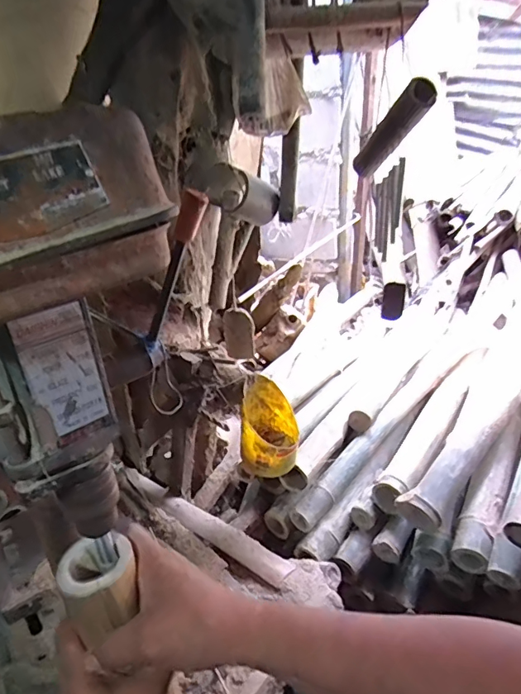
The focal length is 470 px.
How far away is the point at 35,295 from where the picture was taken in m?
0.227

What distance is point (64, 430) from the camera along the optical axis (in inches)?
11.55

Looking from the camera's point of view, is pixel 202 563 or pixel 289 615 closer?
pixel 289 615

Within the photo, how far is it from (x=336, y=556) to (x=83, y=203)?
0.757m

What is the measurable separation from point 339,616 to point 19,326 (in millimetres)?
304

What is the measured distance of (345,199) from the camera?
6.850 ft

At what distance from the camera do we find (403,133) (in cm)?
59.9

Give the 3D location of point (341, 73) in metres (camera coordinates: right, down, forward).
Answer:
(0.312, -1.049, 1.801)

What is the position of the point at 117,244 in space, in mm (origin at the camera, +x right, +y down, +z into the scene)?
(-76, -54, 250)

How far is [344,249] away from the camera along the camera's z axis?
218.3 centimetres

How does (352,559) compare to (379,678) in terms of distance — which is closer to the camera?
(379,678)

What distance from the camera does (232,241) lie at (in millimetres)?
799

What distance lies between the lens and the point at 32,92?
2.428 feet

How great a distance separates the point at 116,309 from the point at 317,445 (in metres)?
0.446

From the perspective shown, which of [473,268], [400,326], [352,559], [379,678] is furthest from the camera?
[473,268]

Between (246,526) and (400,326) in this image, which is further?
(400,326)

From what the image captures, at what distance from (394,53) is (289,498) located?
245.7cm

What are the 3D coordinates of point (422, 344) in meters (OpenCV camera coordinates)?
(0.518, -0.009, 1.509)

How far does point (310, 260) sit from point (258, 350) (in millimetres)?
763

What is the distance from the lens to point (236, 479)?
0.922m

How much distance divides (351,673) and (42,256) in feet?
1.119

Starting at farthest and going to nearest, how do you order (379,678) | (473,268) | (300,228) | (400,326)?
(300,228) → (473,268) → (400,326) → (379,678)

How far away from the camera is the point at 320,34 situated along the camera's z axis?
22.76 inches
